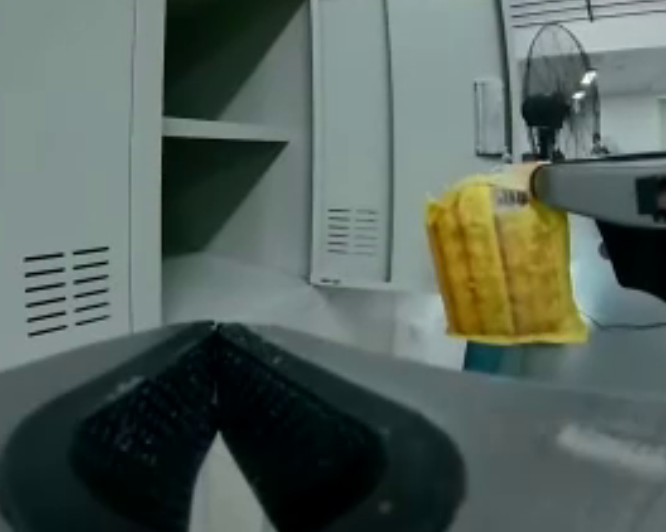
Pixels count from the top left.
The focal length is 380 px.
Tell me which of the yellow packet at pixel (x=505, y=263) and point (x=412, y=41) is more distant from the lens.
Point (x=412, y=41).
How much more remote from the camera is point (x=344, y=243) than point (x=16, y=157)?
0.349 m.
Report the depth value at point (x=89, y=36).
0.192 m.
Let me check the distance from the yellow packet at pixel (x=505, y=263) to point (x=16, y=157).
0.328 m.
